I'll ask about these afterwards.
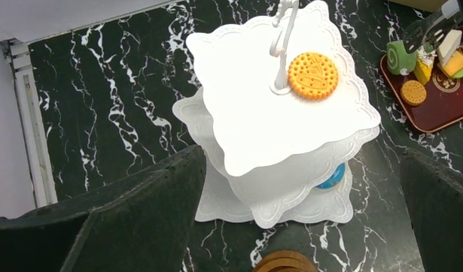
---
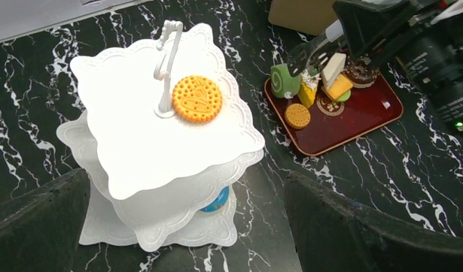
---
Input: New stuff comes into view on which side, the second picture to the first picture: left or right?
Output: left
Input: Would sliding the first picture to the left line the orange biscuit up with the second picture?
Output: yes
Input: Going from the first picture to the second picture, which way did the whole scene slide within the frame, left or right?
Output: left
